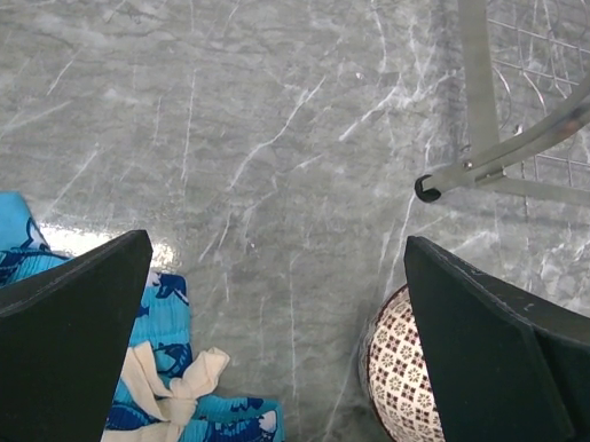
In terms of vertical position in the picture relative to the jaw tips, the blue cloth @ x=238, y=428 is further down.
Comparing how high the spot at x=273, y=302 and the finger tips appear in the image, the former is lower.
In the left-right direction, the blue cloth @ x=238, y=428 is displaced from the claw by 3 centimeters to the left.
